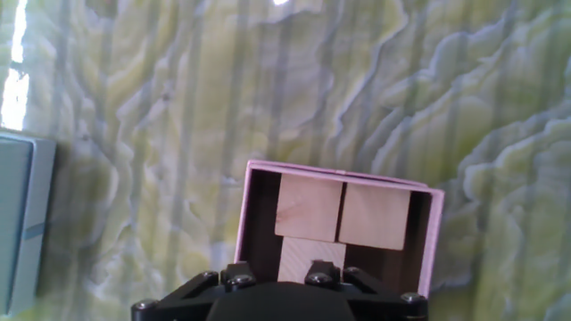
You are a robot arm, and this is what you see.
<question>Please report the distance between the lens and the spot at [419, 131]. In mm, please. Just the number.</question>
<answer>367</answer>
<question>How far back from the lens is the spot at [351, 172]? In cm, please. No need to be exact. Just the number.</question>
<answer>35</answer>
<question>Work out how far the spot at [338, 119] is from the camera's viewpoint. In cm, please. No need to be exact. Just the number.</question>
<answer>37</answer>
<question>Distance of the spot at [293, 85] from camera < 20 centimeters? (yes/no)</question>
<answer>no</answer>
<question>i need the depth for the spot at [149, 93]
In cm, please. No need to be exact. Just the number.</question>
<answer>37</answer>
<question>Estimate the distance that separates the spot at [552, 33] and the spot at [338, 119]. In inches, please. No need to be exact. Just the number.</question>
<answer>8</answer>
